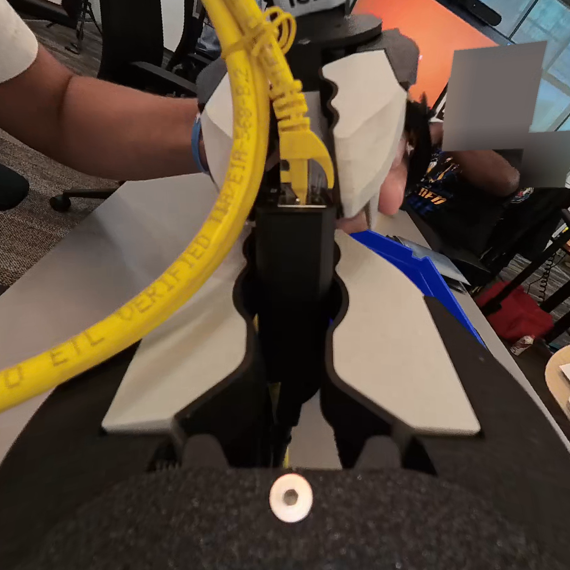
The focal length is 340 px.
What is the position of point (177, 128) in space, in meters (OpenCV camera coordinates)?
(-0.096, -0.145, 0.302)

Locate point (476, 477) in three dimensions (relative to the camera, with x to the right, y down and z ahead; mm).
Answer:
(31, 31, 57)

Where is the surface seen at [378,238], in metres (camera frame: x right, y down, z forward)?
(0.152, -0.079, 0.542)

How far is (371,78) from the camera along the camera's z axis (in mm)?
121

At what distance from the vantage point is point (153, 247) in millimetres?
439

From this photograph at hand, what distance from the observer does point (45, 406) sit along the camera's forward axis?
0.068 meters

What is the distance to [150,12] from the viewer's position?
44.76 inches

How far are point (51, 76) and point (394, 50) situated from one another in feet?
1.129

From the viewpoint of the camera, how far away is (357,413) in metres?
0.071

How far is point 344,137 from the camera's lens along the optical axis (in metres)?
0.096

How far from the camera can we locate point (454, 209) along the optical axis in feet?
4.285

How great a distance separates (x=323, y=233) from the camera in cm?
8.6

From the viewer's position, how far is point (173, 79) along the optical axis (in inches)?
37.06
